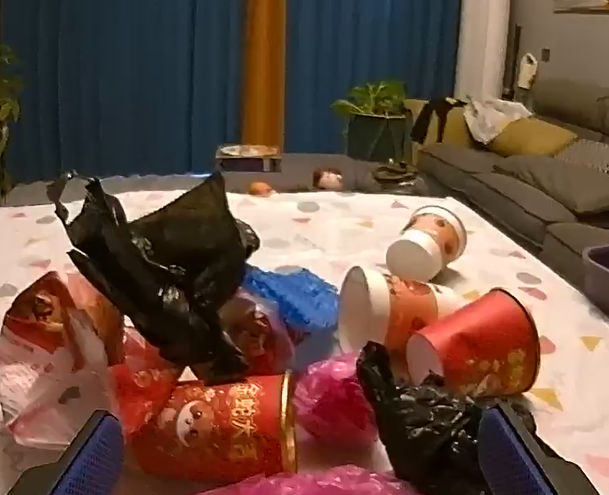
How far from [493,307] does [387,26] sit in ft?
10.770

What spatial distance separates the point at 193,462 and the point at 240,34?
10.487ft

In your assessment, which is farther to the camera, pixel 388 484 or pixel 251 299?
pixel 251 299

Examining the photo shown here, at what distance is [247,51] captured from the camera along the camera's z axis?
3.083 m

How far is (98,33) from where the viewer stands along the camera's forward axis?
9.316 feet

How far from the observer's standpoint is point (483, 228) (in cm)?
69.5

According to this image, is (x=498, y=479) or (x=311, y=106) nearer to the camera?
(x=498, y=479)

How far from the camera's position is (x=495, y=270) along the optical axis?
1.821 feet

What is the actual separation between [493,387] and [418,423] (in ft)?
0.414

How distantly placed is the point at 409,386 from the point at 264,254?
12.82 inches

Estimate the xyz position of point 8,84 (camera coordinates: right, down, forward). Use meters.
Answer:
(-1.429, -0.817, 2.035)

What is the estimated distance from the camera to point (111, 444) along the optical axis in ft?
0.311

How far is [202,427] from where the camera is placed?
239 millimetres

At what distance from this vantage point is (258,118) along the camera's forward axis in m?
3.233

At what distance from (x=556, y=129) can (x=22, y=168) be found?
332.8 cm

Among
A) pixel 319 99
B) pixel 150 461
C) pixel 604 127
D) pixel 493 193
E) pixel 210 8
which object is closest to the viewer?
pixel 150 461

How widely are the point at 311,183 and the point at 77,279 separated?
1390mm

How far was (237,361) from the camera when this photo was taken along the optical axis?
26.8 cm

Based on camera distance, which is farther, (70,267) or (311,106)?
(311,106)

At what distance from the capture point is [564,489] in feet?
0.236

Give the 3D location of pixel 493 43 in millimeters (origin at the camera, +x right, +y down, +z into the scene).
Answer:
(1275, -1405, 3041)

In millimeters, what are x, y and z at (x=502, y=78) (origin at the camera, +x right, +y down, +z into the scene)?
(1361, -1191, 3142)

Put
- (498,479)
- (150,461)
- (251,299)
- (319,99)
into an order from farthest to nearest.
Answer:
(319,99) > (251,299) > (150,461) > (498,479)
